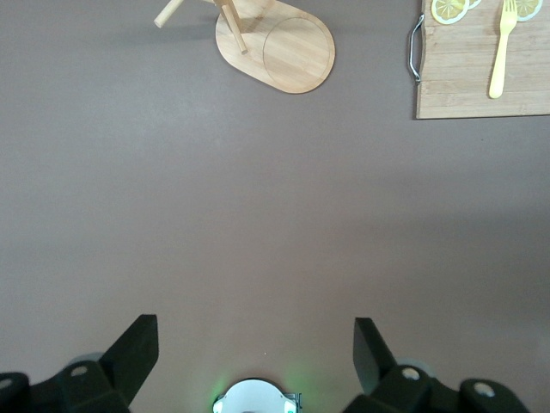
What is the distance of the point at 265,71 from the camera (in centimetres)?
60.1

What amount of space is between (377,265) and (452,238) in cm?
15.7

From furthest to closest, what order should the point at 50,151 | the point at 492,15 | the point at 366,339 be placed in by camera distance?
1. the point at 50,151
2. the point at 492,15
3. the point at 366,339

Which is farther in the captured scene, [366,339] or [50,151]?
[50,151]

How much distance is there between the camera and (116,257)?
69.3cm

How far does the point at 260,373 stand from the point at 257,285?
0.215 metres

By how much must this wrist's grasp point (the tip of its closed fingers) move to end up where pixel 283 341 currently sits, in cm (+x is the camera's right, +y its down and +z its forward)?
(2.2, 22.3, 56.0)

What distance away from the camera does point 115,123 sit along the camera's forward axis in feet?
2.084

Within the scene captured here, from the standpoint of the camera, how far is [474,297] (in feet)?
2.263

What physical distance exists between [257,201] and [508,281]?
1.777 feet

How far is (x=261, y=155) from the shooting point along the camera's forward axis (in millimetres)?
641

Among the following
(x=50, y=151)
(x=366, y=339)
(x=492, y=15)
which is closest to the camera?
(x=366, y=339)

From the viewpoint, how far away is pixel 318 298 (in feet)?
2.296

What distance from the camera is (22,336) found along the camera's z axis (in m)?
0.738

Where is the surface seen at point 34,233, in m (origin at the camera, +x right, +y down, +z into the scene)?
(-0.505, 0.049, 0.686)

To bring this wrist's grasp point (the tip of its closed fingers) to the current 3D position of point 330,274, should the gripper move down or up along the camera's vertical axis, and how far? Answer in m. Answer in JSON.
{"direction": "down", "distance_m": 0.071}

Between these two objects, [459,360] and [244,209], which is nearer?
[244,209]

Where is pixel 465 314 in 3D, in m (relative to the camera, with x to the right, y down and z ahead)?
(0.397, 0.220, 0.699)

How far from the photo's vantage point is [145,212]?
2.200 feet

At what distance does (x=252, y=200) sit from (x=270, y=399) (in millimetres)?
435

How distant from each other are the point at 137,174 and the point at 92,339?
1.289 feet

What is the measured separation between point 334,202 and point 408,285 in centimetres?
23.5

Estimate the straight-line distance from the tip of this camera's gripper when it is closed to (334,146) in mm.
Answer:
518

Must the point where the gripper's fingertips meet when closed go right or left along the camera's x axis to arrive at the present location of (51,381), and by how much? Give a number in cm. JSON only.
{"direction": "left", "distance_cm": 6.0}

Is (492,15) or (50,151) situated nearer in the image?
(492,15)

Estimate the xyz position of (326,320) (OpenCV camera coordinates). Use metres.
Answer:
(0.105, 0.235, 0.710)

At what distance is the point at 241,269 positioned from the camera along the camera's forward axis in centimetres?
69.1
